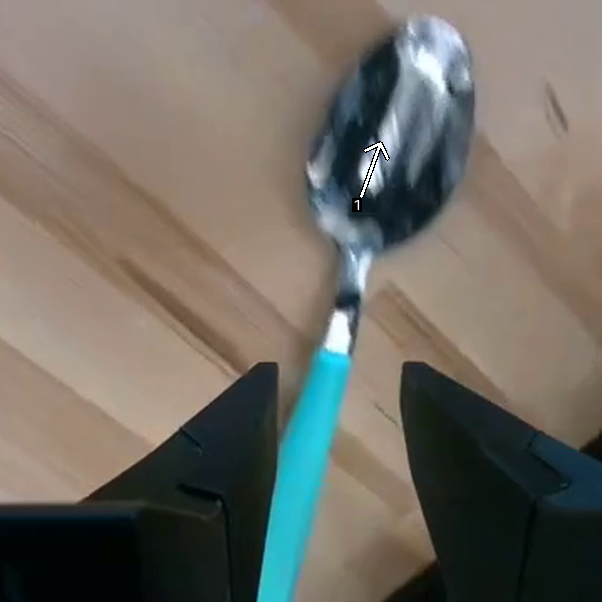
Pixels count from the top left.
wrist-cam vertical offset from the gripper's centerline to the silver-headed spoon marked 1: 1.8 in up.
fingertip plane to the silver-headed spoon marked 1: 1.6 in.
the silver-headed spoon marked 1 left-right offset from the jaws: 0.3 in to the right.
